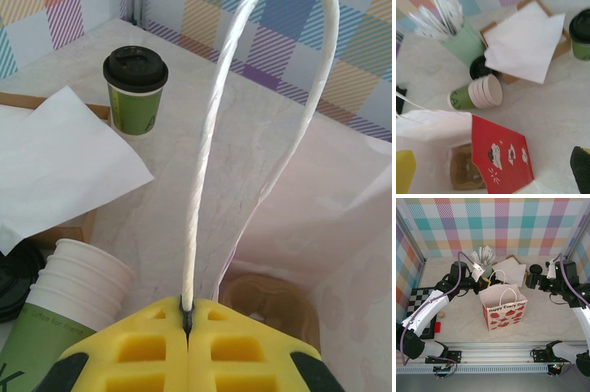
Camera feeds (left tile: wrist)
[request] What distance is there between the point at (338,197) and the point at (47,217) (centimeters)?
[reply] 27.7
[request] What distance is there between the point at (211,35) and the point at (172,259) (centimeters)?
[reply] 55.8
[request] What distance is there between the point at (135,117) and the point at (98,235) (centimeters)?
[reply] 17.7
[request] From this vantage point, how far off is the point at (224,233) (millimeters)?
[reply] 438
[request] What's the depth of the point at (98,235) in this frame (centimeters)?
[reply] 40.2
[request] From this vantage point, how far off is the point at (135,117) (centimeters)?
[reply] 46.4
